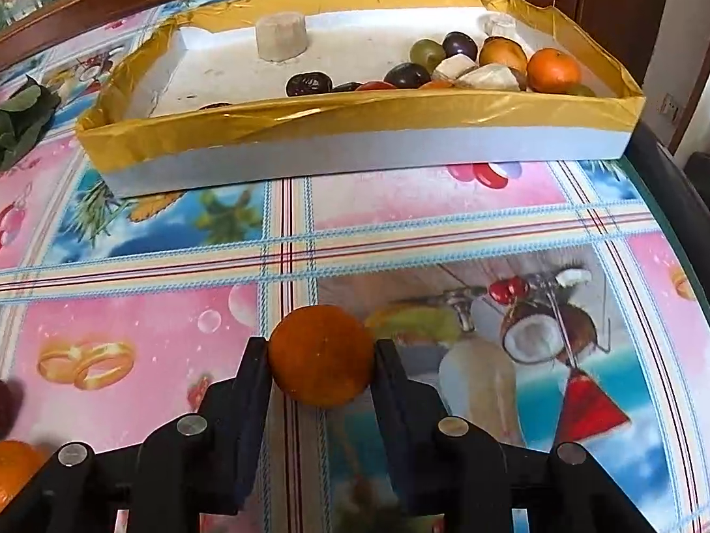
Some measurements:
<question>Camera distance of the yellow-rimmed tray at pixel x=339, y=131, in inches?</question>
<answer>The camera is 6.4 inches from the yellow-rimmed tray at pixel x=339, y=131.</answer>
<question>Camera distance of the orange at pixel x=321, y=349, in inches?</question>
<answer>The camera is 4.4 inches from the orange at pixel x=321, y=349.</answer>
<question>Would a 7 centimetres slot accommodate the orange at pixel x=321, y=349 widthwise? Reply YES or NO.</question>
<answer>YES</answer>
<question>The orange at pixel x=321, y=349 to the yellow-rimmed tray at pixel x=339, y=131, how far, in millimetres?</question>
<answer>That's roughly 93 millimetres.</answer>
